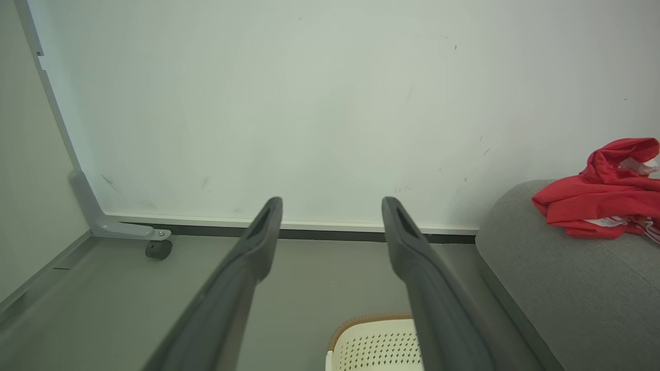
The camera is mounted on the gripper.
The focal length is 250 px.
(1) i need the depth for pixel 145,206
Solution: 719 mm
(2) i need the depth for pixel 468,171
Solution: 742 mm
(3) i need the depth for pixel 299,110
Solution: 622 mm
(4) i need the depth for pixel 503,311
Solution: 650 mm
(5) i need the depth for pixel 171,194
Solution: 707 mm
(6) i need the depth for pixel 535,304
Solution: 518 mm
